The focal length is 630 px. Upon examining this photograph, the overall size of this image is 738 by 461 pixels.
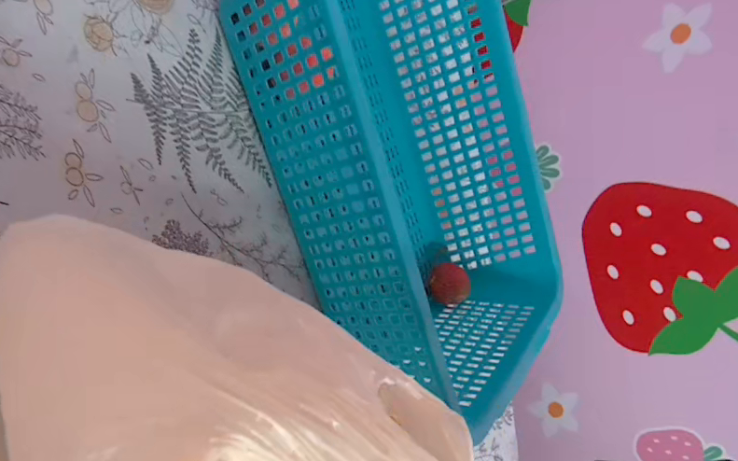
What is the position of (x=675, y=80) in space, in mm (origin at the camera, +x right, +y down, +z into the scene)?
(315, -137, 735)

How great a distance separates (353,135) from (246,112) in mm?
100

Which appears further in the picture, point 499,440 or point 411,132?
point 499,440

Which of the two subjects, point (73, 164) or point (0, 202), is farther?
point (73, 164)

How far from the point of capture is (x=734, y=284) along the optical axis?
2.255 ft

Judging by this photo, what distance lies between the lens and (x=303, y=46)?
391 mm

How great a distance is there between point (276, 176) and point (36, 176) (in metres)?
0.176

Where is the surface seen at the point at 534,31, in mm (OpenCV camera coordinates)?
(189, -211, 823)

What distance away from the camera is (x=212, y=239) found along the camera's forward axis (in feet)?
1.298

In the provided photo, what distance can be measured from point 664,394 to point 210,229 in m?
0.560

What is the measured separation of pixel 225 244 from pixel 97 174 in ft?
0.311

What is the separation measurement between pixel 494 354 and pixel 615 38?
0.415m

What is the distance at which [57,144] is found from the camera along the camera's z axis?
320 millimetres

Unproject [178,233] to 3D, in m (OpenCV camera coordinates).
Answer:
(-0.117, 0.004, 0.373)

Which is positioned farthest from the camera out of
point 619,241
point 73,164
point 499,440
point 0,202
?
point 619,241

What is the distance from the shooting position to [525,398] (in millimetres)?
799

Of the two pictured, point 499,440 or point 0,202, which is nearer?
point 0,202

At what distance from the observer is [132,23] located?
37.8 cm

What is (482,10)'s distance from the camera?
573mm

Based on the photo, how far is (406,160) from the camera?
613 mm

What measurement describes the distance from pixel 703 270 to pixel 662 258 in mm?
39

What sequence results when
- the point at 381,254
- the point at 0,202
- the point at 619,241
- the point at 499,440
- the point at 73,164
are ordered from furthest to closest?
1. the point at 619,241
2. the point at 499,440
3. the point at 381,254
4. the point at 73,164
5. the point at 0,202

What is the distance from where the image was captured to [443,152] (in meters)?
0.613
